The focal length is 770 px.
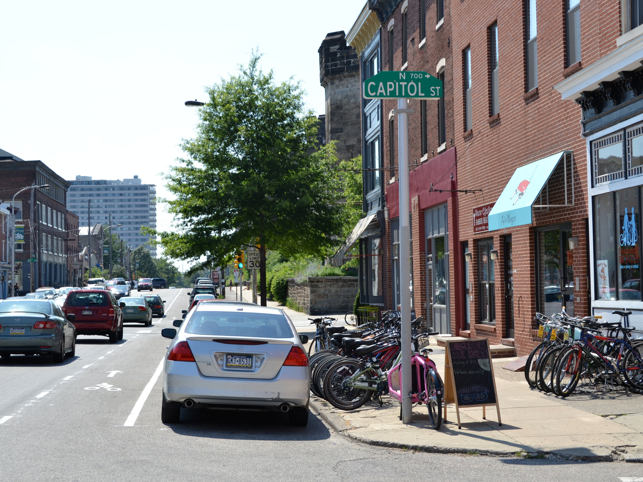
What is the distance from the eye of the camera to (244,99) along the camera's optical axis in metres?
31.1

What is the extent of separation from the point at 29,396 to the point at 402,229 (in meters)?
6.35

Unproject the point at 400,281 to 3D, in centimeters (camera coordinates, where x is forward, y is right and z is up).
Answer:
(999, 102, -52)

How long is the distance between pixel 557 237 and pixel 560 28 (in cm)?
386

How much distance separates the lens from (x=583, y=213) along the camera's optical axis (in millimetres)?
13248

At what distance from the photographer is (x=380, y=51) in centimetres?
2828

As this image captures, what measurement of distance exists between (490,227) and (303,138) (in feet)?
56.9

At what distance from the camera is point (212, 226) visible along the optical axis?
1226 inches

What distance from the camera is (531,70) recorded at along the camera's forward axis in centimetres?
1565

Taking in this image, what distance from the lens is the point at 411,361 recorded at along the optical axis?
9228 mm

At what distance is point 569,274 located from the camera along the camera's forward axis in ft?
46.2

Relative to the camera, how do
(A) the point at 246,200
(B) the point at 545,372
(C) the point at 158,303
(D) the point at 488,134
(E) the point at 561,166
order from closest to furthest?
(B) the point at 545,372
(E) the point at 561,166
(D) the point at 488,134
(A) the point at 246,200
(C) the point at 158,303

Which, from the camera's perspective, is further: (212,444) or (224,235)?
(224,235)

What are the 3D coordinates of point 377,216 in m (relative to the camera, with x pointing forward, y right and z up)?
(28.21, 2.04, 0.90)

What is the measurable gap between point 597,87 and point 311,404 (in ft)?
22.2

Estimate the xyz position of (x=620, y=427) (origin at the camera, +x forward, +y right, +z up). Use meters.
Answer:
(8.53, 3.30, -2.06)

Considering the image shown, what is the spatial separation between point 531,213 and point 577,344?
3.60 meters

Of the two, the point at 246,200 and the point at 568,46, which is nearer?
the point at 568,46

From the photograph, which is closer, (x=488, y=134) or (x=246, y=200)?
(x=488, y=134)

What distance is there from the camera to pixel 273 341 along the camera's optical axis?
30.0 feet

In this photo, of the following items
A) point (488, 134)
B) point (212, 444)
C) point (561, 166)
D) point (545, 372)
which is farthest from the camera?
point (488, 134)

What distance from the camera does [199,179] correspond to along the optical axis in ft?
100

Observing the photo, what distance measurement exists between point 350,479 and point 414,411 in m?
3.59
